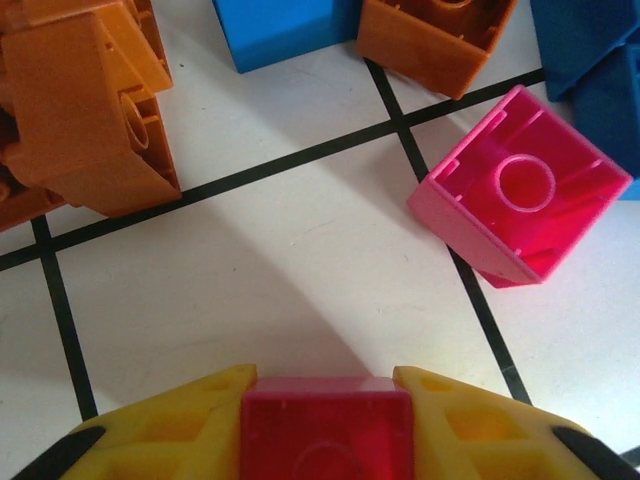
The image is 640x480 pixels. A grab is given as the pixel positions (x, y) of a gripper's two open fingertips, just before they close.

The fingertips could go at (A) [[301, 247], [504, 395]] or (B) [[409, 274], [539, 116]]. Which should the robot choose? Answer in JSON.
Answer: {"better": "B", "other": "misses"}

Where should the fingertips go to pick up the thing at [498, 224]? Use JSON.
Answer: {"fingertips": [[411, 130], [575, 280]]}

